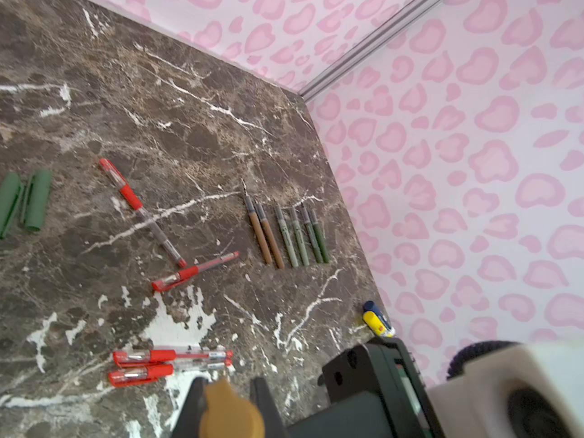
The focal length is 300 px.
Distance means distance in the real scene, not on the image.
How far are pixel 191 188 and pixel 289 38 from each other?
0.461 meters

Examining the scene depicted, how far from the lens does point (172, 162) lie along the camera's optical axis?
39.8 centimetres

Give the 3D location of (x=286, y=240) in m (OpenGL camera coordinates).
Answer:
(-0.016, -0.037, -0.558)

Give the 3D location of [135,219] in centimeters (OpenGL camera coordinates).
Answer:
(-18.0, -0.1, -32.2)

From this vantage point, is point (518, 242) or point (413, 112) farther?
point (413, 112)

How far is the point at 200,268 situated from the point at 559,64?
2.560ft

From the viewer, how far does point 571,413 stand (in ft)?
0.289

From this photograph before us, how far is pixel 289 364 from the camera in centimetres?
45.8

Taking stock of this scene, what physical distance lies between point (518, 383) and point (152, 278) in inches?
12.03

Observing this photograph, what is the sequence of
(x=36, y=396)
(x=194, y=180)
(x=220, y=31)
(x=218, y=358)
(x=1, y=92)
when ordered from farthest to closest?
(x=220, y=31) > (x=194, y=180) > (x=218, y=358) > (x=1, y=92) > (x=36, y=396)

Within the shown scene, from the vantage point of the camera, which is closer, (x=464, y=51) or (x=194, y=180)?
(x=194, y=180)

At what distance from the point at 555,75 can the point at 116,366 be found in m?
0.891

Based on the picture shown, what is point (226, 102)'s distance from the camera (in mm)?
566

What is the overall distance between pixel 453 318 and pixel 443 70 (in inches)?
21.63

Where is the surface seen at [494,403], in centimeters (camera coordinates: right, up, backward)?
(6.1, -5.3, -11.0)

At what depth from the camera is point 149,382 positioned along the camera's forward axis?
0.897 ft

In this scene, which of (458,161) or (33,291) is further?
(458,161)

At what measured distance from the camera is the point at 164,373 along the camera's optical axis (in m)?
0.284

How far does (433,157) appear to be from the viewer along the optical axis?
824 mm

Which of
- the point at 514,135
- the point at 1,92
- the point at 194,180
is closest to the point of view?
the point at 1,92

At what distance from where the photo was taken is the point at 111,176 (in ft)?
1.009

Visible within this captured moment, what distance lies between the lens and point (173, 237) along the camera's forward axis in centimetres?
35.8

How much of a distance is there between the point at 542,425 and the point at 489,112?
799mm
